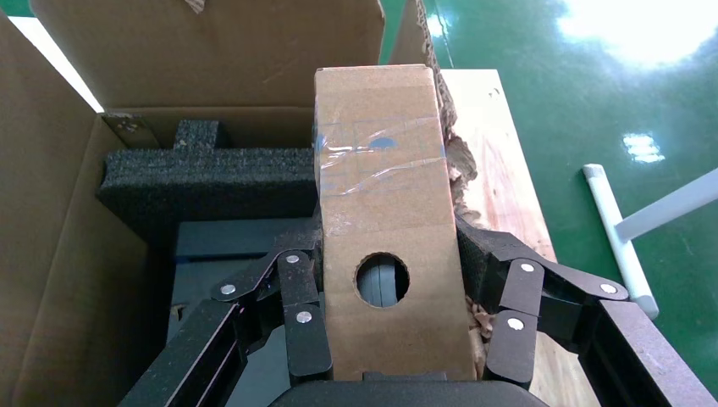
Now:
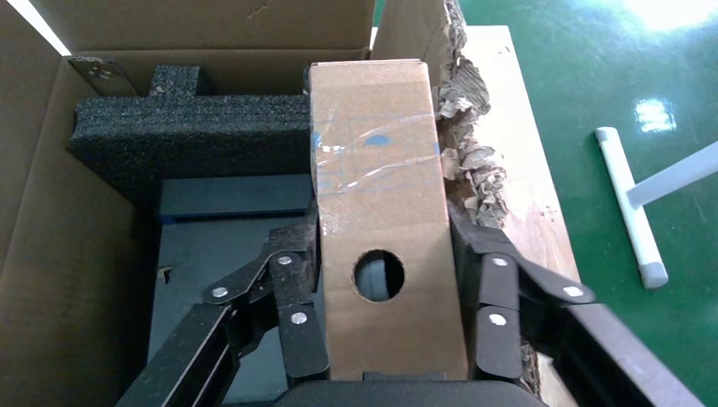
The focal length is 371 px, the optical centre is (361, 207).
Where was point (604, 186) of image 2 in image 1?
[593, 221]
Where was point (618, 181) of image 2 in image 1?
[607, 216]
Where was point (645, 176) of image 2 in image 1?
[633, 211]
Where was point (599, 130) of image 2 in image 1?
[587, 166]
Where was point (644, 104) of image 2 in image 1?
[628, 142]
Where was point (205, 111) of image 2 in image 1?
[223, 163]
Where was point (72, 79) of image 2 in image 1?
[104, 134]
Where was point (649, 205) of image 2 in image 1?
[637, 239]
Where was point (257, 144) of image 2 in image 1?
[270, 192]
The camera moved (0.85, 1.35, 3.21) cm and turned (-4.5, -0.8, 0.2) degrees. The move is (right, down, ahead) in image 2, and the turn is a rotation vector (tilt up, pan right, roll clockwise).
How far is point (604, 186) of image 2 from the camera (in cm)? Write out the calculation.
Same point in image 1: (593, 221)
Lens distortion: small
Corrected for the turn = (593, 221) rotated by (4.5, 0.8, -0.2) degrees = (600, 191)
Parallax in y = 191 - 186 = 5 px, too small to triangulate
Depth by eye ≈ 127.3 cm
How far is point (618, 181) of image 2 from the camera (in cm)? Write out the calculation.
Same point in image 1: (607, 216)
Lens distortion: small
Corrected for the turn = (607, 216) rotated by (4.5, 0.8, -0.2) degrees = (615, 186)
Parallax in y = 186 - 181 = 5 px, too small to triangulate
Depth by eye ≈ 126.2 cm
